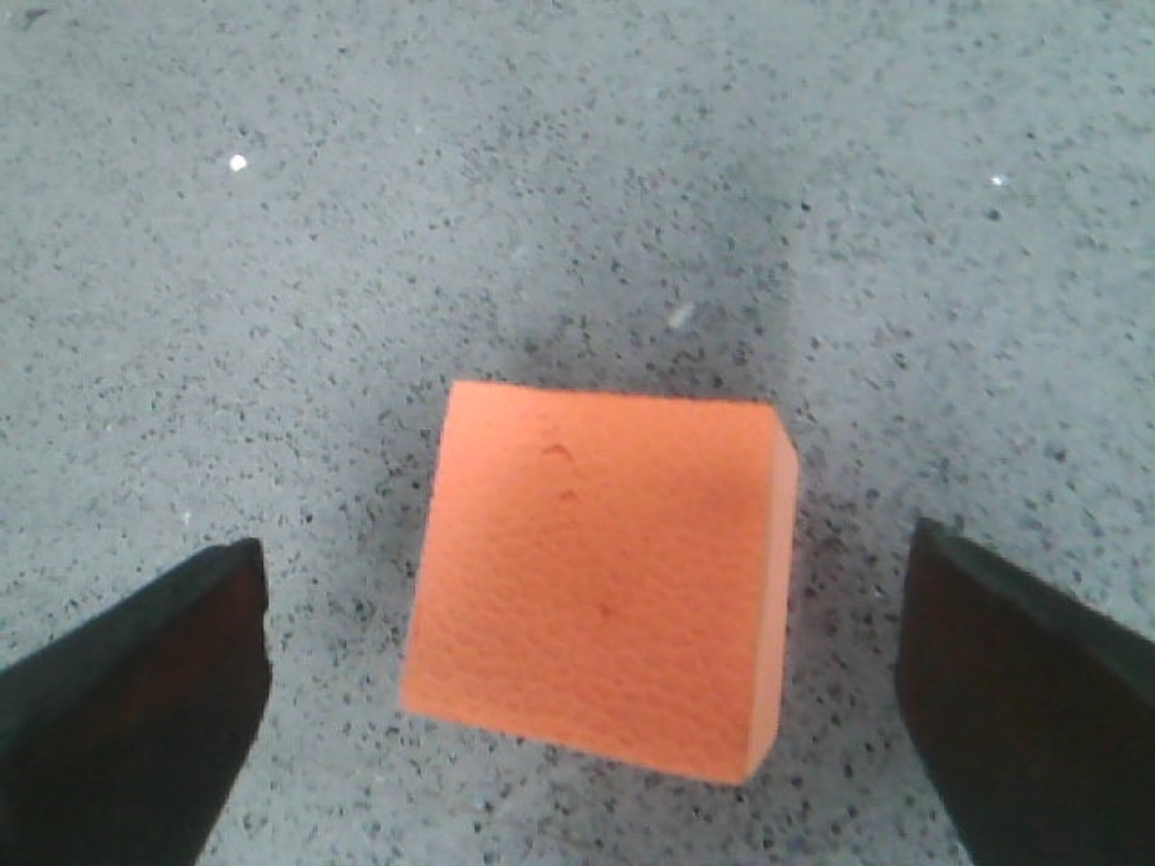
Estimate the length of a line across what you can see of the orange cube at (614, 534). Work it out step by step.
True size ~ 5.8 cm
Edges: (582, 749), (636, 396)
Size in pixels = sqrt((636 - 582)**2 + (749 - 396)**2) = 357 px
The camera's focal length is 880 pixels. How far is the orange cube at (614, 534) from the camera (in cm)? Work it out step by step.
Depth = focal length * true size / size in pixels = 880 * 5.8 / 357 = 14.3 cm
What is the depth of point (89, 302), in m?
0.28
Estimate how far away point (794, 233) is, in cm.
21.7
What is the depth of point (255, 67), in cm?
27.9
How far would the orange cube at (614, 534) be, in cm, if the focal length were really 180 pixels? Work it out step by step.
Depth = focal length * true size / size in pixels = 180 * 5.8 / 357 = 2.9 cm
